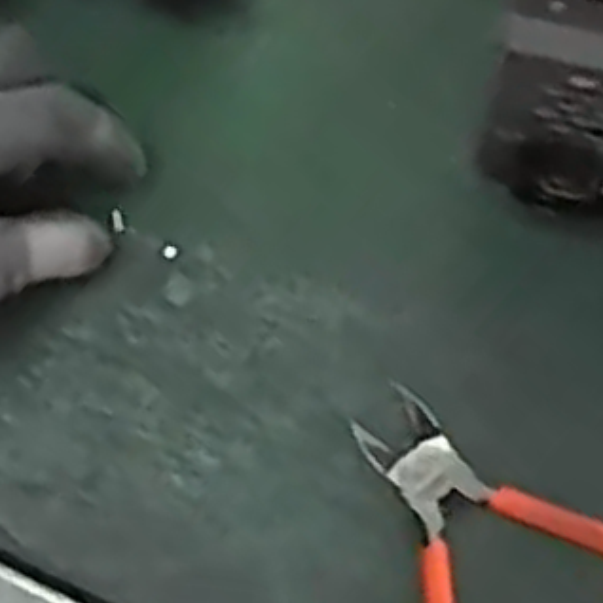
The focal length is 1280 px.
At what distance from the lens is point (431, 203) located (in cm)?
45.9

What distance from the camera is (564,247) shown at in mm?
450

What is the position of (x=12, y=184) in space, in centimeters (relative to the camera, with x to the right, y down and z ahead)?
(-10.3, -4.2, 45.7)

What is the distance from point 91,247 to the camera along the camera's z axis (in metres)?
0.447

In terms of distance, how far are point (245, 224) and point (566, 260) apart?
115mm

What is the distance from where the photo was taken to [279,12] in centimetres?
47.7

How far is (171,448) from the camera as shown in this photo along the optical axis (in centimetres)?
45.2

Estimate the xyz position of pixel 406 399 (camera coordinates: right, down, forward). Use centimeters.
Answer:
(3.7, 3.4, 44.6)

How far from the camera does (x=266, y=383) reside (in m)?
0.457

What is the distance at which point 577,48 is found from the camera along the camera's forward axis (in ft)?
1.125

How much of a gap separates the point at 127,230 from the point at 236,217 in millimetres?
40

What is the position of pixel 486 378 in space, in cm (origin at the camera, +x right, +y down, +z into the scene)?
(6.4, 2.7, 44.7)

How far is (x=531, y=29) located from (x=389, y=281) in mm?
136

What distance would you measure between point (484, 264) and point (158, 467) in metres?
0.135

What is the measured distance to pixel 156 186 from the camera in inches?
18.52

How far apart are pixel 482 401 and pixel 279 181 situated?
0.354 ft

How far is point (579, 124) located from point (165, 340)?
0.166m

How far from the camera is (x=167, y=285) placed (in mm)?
464
